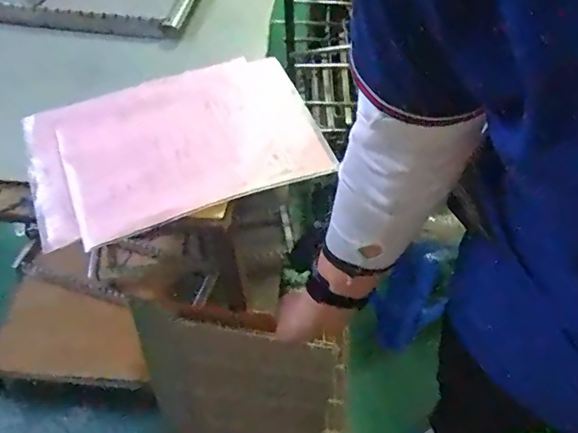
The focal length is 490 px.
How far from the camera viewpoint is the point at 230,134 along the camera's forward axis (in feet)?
2.040

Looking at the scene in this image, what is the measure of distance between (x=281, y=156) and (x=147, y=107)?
0.186 m

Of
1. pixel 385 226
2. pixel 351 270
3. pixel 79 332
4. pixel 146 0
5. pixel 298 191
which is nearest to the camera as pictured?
pixel 385 226

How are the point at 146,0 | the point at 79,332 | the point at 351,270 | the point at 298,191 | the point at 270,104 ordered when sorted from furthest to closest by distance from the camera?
the point at 79,332, the point at 146,0, the point at 270,104, the point at 298,191, the point at 351,270

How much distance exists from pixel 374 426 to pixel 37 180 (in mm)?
889

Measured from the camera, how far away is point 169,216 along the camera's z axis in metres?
0.548

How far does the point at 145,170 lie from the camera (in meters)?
0.587

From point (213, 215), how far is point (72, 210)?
6.60 inches

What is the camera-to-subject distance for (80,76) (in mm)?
851

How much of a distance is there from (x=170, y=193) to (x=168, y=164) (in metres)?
0.045

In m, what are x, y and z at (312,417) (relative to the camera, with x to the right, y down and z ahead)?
(0.056, 0.473, 1.159)

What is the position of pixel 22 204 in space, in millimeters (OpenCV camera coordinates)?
(-313, -14, 578)

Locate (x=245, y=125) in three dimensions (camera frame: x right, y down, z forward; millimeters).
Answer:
(-55, -116, 630)

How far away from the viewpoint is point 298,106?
25.38 inches

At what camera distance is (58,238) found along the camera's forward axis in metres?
0.544

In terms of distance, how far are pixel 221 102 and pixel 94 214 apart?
0.725 feet

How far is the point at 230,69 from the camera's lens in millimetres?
688

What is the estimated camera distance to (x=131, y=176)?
58.0 cm

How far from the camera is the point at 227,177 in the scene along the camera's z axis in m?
0.575

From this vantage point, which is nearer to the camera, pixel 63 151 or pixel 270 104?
pixel 63 151

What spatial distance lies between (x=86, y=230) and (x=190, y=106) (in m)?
0.210

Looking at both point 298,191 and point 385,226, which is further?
point 298,191

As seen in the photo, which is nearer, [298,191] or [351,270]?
[351,270]
